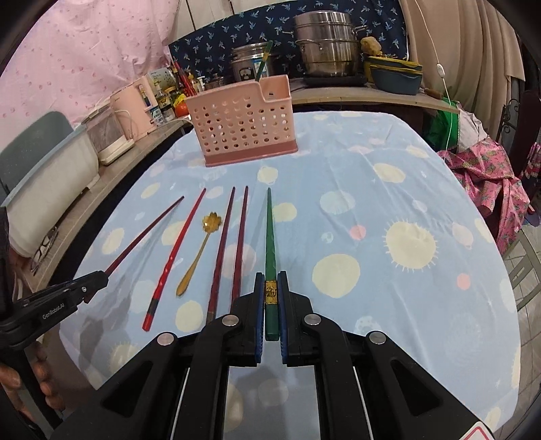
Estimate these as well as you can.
[INFO] the spot at <183, 162> range from camera: 43.3 centimeters
[INFO] farther item, the spot at <238, 316> vs the spot at <224, 153>: The spot at <224, 153>
[INFO] sensor-to-spot at <305, 262> distance: 20.8 centimeters
[INFO] the spot at <318, 293> compared to the spot at <114, 101>, nearer: The spot at <318, 293>
[INFO] the spot at <435, 155> distance from lens: 30.4 centimeters
